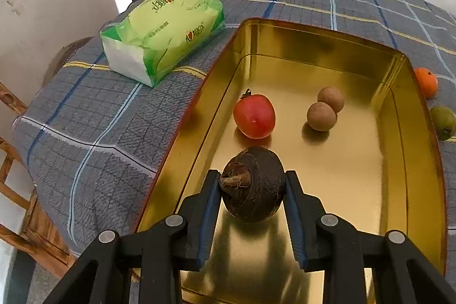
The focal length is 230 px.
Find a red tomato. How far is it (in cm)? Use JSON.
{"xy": [254, 118], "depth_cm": 16.8}
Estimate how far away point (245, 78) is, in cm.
23.2
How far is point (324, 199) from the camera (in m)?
0.157
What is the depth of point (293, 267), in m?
0.128
